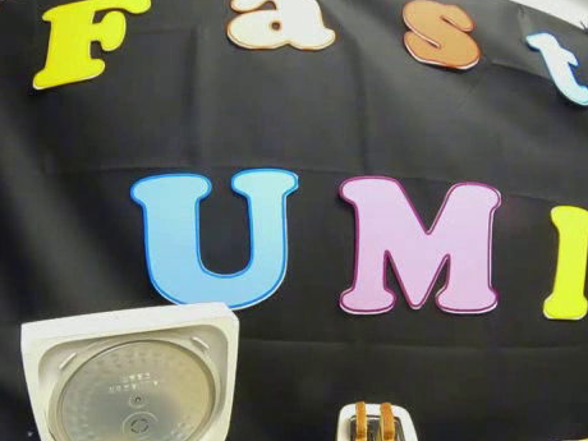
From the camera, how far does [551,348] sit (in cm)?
77.0

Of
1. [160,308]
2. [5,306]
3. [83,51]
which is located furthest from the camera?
[83,51]

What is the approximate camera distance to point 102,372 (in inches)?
14.12

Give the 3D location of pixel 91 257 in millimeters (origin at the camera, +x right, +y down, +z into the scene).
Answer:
(-412, 73, 762)

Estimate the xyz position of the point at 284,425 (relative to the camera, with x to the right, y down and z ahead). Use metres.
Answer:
(-0.004, 0.481, 0.759)

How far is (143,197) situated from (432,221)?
586 mm

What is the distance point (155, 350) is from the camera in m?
0.392

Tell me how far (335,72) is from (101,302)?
2.476 ft

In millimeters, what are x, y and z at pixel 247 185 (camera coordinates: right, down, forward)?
(-89, -79, 808)

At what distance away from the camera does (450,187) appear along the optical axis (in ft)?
2.715

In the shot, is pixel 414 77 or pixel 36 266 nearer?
pixel 36 266

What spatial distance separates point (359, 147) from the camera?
2.753 ft

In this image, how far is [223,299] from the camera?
2.553 ft

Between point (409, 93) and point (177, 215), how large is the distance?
1.929 feet

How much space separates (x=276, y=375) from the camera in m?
0.770

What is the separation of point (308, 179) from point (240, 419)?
58.0 cm

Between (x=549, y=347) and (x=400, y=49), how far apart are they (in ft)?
2.677

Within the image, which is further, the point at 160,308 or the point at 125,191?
the point at 125,191

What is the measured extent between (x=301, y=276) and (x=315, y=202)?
169 mm

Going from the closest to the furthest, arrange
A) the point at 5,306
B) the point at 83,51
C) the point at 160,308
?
the point at 160,308 → the point at 5,306 → the point at 83,51

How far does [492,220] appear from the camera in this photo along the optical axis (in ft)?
2.673

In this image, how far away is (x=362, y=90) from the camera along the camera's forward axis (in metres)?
0.853

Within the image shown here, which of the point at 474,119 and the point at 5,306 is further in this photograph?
the point at 474,119
